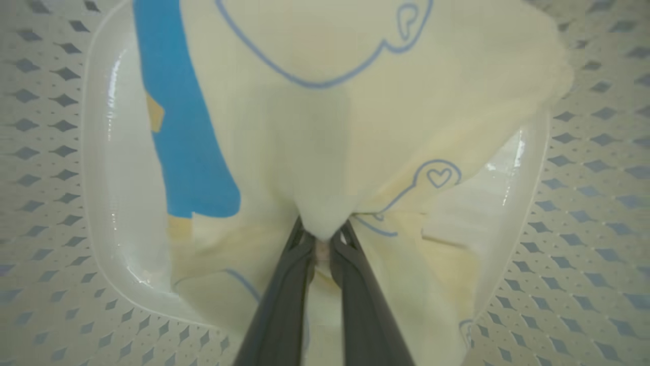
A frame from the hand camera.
Work out how far pixel <558, 295> is from the camera's viewpoint.

Around 4.2 inches.

hey which is further back, pixel <470, 245> or pixel <598, 288>

Pixel <470, 245>.

What's the distance from my viewpoint to pixel <147, 328>?

Around 4.8 inches.

Find the depth of pixel <56, 14>.

Around 3.8 inches.

distance from pixel <580, 156> to pixel <558, 295>?

Around 2.5 inches.

Roughly how far is pixel <470, 245> from pixel <56, 14> in the actual scene?

Around 8.8 inches.

How far is pixel <598, 288> from pixel <576, 317>?

Around 0.6 inches.

